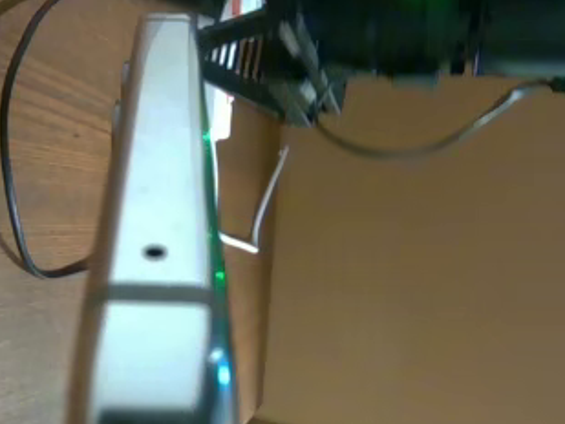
From the look of it, the surface at column 531, row 95 is 0.901 m from the camera.
The z-distance from the camera to the surface at column 335, row 31 is 0.251 m.
The estimated depth of the surface at column 6, row 329 from the camera is 0.321 m.
The camera is separated from the surface at column 439, row 273 by 0.915 m.
